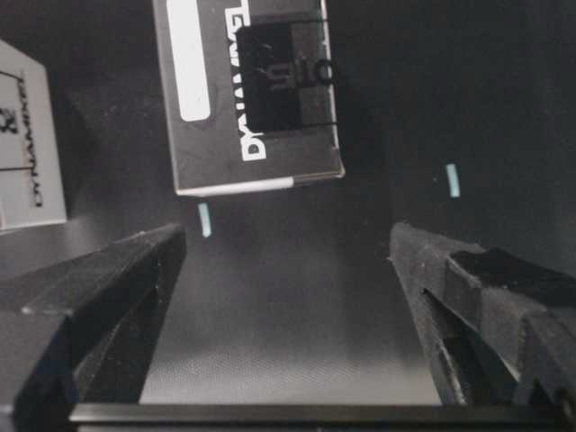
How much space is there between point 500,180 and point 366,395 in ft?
0.309

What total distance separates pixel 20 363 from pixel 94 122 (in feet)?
0.502

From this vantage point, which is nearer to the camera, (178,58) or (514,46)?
(178,58)

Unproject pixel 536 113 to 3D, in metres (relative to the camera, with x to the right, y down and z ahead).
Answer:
(0.094, -0.041, 0.217)

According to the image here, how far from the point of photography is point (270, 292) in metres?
0.216

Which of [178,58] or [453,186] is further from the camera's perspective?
[453,186]

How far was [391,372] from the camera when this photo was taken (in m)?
0.218

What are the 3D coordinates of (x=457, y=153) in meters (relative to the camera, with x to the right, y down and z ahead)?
(0.064, -0.026, 0.216)

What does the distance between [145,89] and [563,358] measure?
0.572 ft

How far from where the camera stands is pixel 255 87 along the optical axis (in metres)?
0.163

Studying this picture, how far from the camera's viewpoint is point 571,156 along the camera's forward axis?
217 mm

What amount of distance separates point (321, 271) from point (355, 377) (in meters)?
0.042

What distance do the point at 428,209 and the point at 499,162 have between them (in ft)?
0.104

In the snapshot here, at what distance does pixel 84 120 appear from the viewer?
8.39 inches

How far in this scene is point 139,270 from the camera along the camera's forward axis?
0.121 metres

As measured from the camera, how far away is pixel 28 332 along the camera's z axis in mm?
82

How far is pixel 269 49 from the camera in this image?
0.162 metres

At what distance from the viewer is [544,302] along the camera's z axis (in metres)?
0.094

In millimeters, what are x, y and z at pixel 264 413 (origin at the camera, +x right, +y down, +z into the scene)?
(-3, 25, 76)

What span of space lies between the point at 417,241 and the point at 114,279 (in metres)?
0.070

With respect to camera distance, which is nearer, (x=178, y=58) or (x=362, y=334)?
(x=178, y=58)
